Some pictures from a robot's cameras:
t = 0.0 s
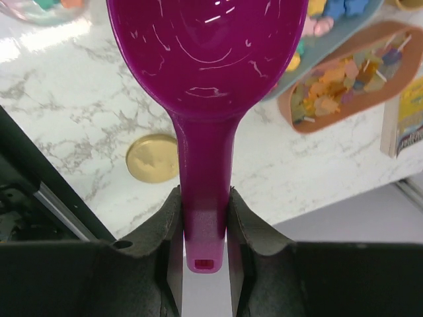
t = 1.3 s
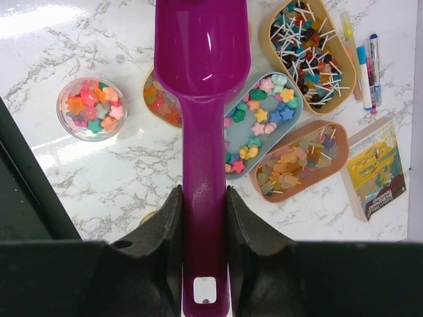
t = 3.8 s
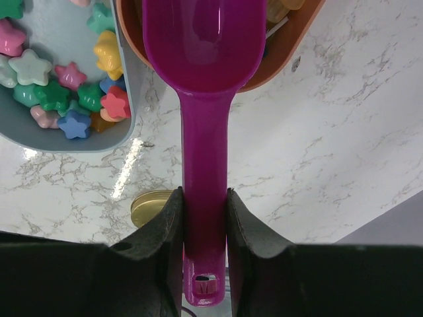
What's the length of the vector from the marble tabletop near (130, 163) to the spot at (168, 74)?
0.200m.
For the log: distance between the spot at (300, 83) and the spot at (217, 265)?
0.166m.
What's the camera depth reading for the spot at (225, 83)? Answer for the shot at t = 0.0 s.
0.087m.
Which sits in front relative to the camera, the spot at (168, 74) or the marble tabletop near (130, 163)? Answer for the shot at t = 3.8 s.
The spot at (168, 74).
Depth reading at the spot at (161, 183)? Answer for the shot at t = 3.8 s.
0.297m.
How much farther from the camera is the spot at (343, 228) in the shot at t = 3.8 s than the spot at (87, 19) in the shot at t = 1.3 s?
0.056m.
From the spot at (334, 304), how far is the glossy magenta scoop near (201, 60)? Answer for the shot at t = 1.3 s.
0.154m.
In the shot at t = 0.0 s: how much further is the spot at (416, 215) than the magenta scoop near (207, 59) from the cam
0.531m.
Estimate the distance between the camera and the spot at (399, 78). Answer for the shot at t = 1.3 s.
0.509m.
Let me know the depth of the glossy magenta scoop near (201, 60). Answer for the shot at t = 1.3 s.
0.161m.
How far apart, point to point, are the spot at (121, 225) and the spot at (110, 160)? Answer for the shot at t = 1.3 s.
0.120m.
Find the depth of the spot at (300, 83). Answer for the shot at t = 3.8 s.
0.218m.
